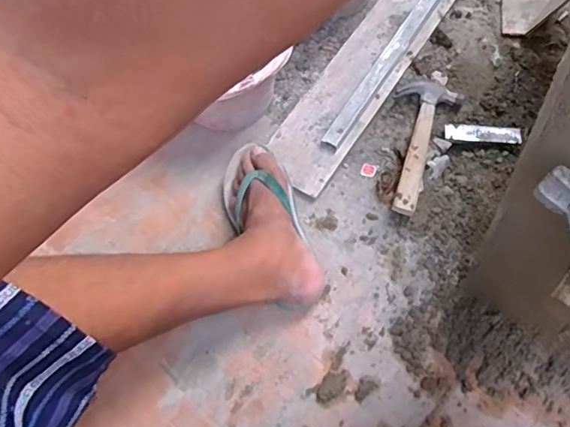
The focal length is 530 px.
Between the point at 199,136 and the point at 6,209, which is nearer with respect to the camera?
the point at 6,209

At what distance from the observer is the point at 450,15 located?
3.129ft

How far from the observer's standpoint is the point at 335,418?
73.5 cm

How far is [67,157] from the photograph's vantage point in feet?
0.572

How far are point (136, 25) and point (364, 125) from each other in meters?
0.783

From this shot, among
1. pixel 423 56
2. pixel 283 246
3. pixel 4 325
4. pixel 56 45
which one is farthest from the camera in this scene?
pixel 423 56

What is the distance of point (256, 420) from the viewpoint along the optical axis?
29.64 inches

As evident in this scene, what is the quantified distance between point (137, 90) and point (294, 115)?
0.786 metres

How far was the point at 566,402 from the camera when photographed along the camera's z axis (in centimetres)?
70.1

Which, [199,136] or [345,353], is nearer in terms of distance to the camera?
[345,353]

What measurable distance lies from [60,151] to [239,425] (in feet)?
2.138

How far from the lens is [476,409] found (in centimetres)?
71.6

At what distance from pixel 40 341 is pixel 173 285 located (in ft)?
0.454

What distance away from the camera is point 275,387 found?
30.20 inches

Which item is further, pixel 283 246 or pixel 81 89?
pixel 283 246

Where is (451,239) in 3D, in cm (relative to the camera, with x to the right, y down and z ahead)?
(26.9, 4.1, 81.7)

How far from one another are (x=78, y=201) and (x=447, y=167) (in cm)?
76.8

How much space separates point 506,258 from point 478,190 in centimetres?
13.9

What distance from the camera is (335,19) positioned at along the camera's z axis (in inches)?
40.60

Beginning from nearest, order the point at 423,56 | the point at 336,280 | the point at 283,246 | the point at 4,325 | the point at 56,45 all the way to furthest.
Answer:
the point at 56,45, the point at 4,325, the point at 283,246, the point at 336,280, the point at 423,56

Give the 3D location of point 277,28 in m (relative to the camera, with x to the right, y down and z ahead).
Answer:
(-0.002, -0.061, 0.170)

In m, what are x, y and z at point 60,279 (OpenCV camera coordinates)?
(-0.229, 0.065, 0.639)

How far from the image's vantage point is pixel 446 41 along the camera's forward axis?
0.924 metres
